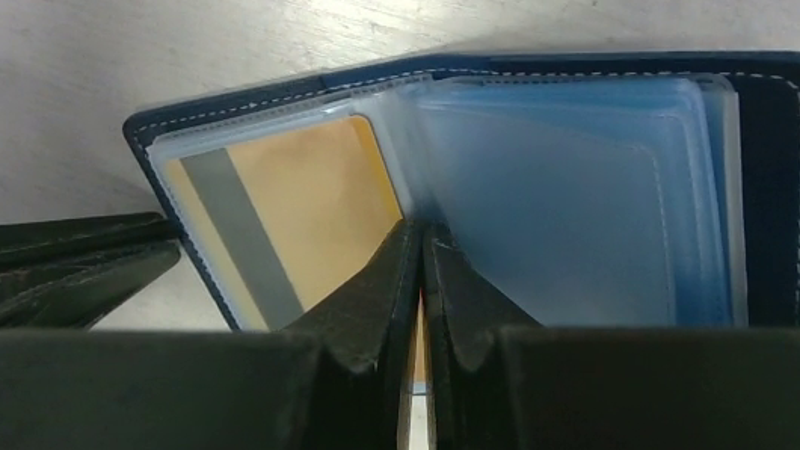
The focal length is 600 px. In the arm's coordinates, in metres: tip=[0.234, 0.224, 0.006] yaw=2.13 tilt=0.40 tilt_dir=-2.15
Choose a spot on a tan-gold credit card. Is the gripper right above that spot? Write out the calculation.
Tan-gold credit card: at (289, 212)
Going straight down, the gripper lands at: (424, 219)
Gap right in the image ≈ -0.032 m
Gap up in the image ≈ 0.005 m
Image right, in the arm's axes = (cos(yaw), sin(yaw)) = (cos(2.13), sin(2.13)) = (-0.531, 0.848)
Image up, in the arm's axes = (-sin(yaw), cos(yaw)) = (-0.848, -0.531)
Move = gap right × image right + gap up × image up = -0.032 × (-0.531, 0.848) + 0.005 × (-0.848, -0.531) = (0.013, -0.030) m
Target = tip + move = (0.234, 0.224) + (0.013, -0.030) = (0.247, 0.194) m
Distance to move = √(0.013² + (-0.030)²) = 0.033 m
Lined up (within 0.02 m)? 0.033 ≥ 0.02, so no
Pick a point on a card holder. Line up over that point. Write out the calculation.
Card holder: at (782, 88)
Going straight down, the gripper lands at: (424, 219)
Gap right in the image ≈ 0.071 m
Gap up in the image ≈ 0.046 m
Image right, in the arm's axes = (cos(yaw), sin(yaw)) = (cos(2.13), sin(2.13)) = (-0.531, 0.848)
Image up, in the arm's axes = (-sin(yaw), cos(yaw)) = (-0.848, -0.531)
Move = gap right × image right + gap up × image up = 0.071 × (-0.531, 0.848) + 0.046 × (-0.848, -0.531) = (-0.077, 0.036) m
Target = tip + move = (0.234, 0.224) + (-0.077, 0.036) = (0.157, 0.260) m
Distance to move = √((-0.077)² + 0.036²) = 0.085 m
Already lined up (within 0.02 m)? 0.085 ≥ 0.02, so no
